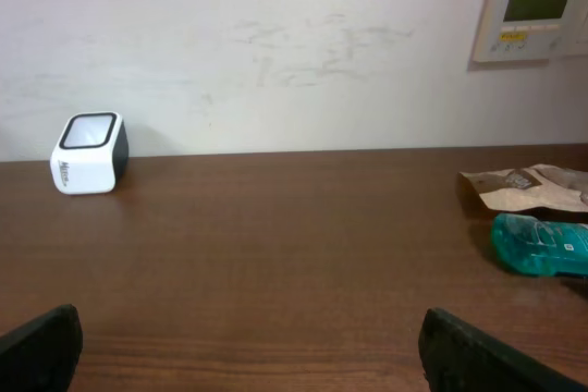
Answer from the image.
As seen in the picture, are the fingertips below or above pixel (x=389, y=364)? In the picture, the fingertips are above pixel (x=389, y=364).
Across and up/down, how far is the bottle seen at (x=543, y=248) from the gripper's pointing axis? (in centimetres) To center the bottle seen at (x=543, y=248) on the tool axis, the gripper moves 27.0 centimetres to the right and 10.8 centimetres down.
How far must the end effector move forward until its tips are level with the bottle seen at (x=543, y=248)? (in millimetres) Around 203 millimetres to go.
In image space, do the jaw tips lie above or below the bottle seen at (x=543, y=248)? The jaw tips appear below the bottle seen at (x=543, y=248) in the photo.
